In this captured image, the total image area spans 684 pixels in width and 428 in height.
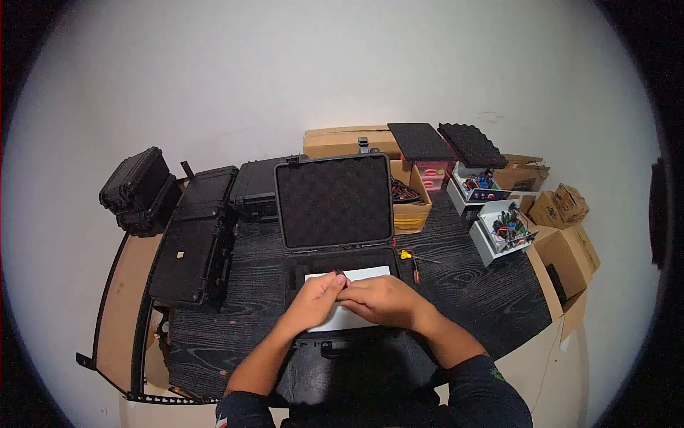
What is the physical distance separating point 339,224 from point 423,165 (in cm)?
40.0

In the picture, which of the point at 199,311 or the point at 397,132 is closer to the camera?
the point at 199,311

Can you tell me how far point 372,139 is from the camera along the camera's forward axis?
1055 mm

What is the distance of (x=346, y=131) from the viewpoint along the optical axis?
1077mm

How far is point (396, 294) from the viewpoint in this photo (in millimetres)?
299

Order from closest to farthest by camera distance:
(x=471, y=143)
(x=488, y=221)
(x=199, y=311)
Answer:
(x=199, y=311) < (x=488, y=221) < (x=471, y=143)

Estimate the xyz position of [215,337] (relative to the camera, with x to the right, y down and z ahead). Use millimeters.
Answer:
(-328, 345, 473)

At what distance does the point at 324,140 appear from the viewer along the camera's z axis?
1.020 meters

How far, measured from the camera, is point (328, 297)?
335 mm

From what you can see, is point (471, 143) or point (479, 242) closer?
point (479, 242)

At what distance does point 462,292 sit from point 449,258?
4.56 inches

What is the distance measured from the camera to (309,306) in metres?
0.329

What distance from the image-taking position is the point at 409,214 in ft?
1.904

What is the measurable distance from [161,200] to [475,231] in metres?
1.072

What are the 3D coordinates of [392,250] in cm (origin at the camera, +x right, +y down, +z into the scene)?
(14.5, 9.1, 51.3)

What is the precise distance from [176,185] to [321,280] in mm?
700

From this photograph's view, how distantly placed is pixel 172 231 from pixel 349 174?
585mm

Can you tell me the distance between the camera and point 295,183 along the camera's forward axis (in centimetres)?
51.7

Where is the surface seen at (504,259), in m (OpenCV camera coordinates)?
(0.558, 0.148, 0.538)

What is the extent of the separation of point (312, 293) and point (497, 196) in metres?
0.703

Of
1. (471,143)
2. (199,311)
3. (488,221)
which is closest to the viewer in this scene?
(199,311)

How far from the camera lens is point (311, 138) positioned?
3.452ft
